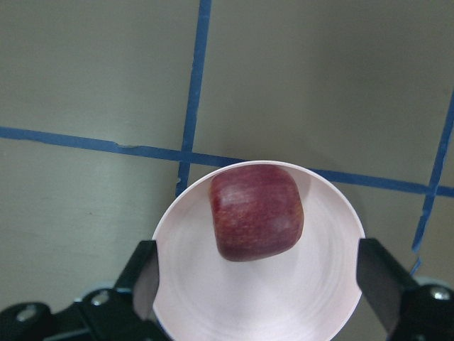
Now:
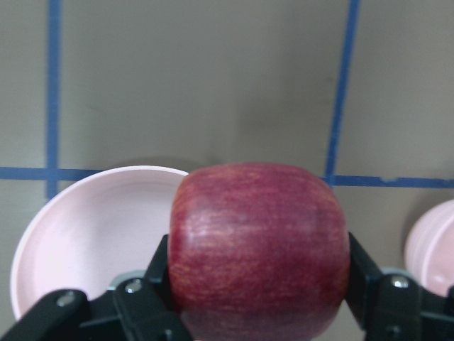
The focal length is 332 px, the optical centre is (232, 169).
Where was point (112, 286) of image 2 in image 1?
on the gripper
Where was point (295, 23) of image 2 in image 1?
[422, 36]
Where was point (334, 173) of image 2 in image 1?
[438, 184]
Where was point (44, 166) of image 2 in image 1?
[180, 149]
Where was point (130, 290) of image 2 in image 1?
on the gripper
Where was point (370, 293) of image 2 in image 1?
on the gripper
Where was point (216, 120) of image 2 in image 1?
[335, 121]
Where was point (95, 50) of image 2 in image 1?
[237, 49]
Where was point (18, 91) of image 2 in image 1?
[167, 80]
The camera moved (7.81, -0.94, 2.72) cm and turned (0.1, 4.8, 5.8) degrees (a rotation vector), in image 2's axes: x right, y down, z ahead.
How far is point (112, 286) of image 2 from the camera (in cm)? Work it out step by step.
Match in image 1: it moves with the camera, so can't triangulate
Estimated depth ≈ 10.7 cm
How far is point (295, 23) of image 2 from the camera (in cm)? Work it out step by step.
Match in image 1: (422, 36)
Lens distortion: small
With the camera's turn undone = (422, 36) rotated by (-0.1, -4.8, -5.8) degrees = (373, 26)
Parallax in x = 373 - 295 = 78 px
Pixels from centre = 373 - 232 = 141 px
Depth = (focal length · move right - pixels from centre · move ahead) / parallax = (332 · 7.81 - 141 · 2.72) / 78 = (2592.92 - 383.52) / 78 = 2209.4 / 78 = 28.3 cm
